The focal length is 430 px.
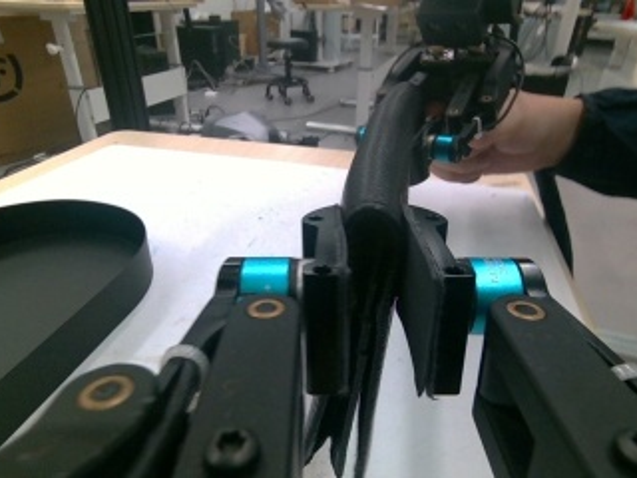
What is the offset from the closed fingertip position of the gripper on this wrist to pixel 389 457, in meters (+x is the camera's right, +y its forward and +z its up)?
(0.018, 0.076, -0.089)

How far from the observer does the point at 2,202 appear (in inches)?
16.07

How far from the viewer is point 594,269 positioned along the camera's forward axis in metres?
1.584

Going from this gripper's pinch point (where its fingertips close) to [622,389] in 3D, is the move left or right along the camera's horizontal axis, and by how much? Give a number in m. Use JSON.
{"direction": "right", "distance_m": 0.026}

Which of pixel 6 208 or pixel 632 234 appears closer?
pixel 6 208

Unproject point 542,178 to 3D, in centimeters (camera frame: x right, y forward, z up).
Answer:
(20.8, 39.3, 5.6)

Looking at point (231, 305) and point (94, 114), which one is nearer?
point (231, 305)

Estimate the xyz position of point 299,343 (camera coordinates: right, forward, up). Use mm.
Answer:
(-3, 67, -16)

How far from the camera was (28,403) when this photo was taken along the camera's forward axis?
20.4 cm

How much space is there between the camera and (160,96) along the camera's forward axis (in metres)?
2.366

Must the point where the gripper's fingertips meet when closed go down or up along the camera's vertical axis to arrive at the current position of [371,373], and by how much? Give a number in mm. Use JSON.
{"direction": "down", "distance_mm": 26}

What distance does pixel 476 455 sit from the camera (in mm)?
190

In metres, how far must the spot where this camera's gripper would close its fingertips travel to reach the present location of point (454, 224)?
0.284

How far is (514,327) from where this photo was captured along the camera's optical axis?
0.222 ft

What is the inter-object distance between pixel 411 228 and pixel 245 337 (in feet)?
0.165

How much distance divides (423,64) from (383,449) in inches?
9.41

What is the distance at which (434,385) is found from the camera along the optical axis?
8.6 cm

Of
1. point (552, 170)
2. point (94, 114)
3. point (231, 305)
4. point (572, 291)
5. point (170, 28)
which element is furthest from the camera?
point (170, 28)

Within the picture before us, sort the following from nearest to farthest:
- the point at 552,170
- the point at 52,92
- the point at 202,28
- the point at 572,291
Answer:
the point at 572,291 → the point at 552,170 → the point at 52,92 → the point at 202,28

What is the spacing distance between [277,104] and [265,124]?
134.4 cm

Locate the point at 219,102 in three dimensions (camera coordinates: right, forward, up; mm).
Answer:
(-741, 3284, 1029)

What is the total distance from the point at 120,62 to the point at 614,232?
6.531 ft

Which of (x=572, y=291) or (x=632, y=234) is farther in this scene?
(x=632, y=234)

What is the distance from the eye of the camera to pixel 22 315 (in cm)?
26.8

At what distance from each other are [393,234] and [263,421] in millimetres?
62

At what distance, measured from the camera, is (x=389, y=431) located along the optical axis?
20.1 centimetres

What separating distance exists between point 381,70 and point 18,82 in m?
1.961
